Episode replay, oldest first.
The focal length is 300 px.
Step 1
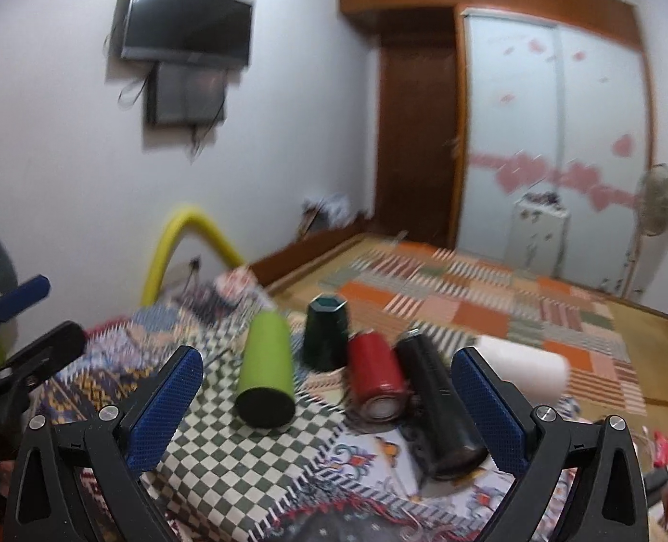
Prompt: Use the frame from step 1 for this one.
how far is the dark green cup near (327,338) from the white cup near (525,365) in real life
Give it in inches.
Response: 9.9 inches.

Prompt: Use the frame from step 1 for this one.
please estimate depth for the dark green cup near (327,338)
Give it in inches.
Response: 15.1 inches.

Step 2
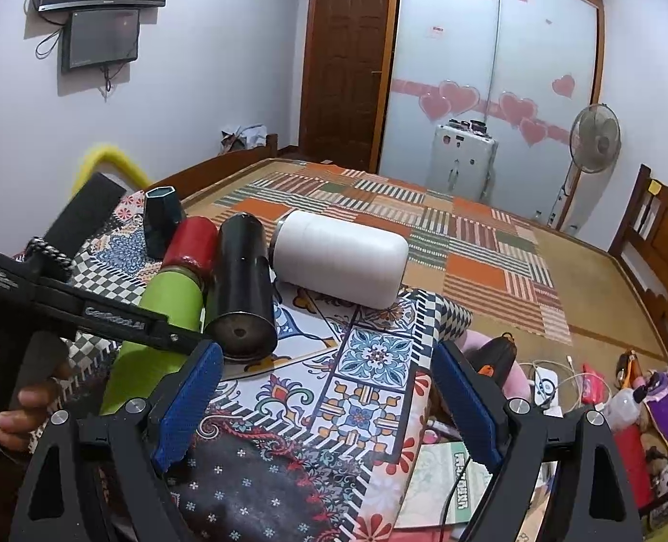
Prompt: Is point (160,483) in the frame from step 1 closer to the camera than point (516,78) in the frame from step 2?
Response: Yes.

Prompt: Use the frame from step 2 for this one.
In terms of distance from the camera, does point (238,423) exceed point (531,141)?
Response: No.

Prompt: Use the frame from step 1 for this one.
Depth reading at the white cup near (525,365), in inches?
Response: 10.9 inches.

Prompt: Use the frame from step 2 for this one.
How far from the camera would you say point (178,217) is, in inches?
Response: 14.4 inches.

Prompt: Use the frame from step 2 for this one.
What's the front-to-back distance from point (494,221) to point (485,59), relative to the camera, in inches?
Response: 12.8 inches.

